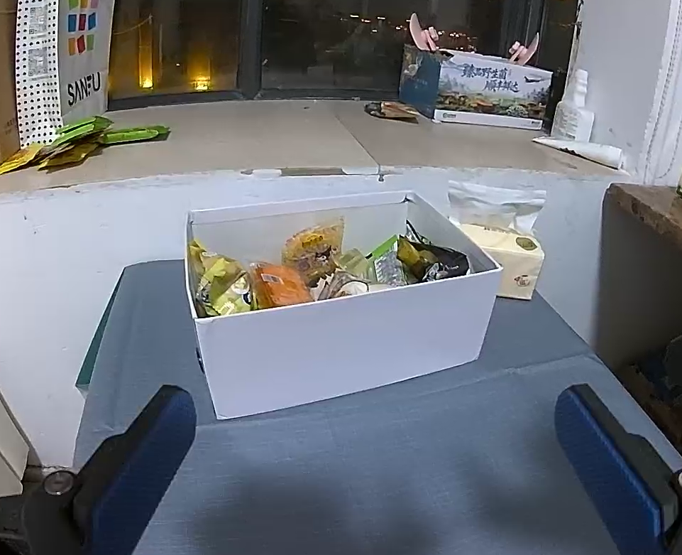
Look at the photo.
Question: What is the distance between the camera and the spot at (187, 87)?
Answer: ~97 cm.

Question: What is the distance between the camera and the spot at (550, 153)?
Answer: ~77 cm.

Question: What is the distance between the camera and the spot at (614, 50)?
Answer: ~68 cm.

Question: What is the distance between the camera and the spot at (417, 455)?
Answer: ~35 cm.

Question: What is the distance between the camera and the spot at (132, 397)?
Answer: ~38 cm.

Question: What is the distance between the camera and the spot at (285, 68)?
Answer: ~99 cm.

